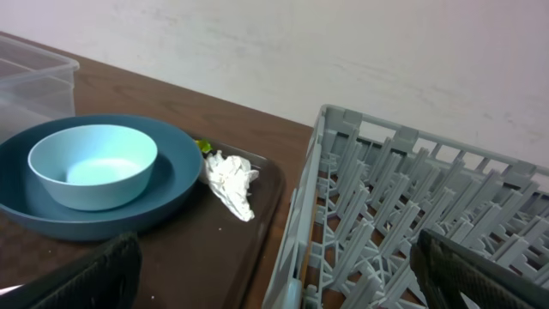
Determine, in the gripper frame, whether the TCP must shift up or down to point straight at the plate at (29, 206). down
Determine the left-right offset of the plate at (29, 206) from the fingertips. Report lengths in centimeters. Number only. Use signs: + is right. -23.8
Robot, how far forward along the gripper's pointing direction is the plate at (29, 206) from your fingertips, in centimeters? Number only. 15.0
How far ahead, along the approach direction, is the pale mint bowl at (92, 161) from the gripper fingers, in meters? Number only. 0.233
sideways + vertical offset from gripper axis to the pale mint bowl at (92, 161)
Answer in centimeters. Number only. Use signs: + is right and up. (-22.4, -8.1)
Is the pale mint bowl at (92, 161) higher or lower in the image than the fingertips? higher
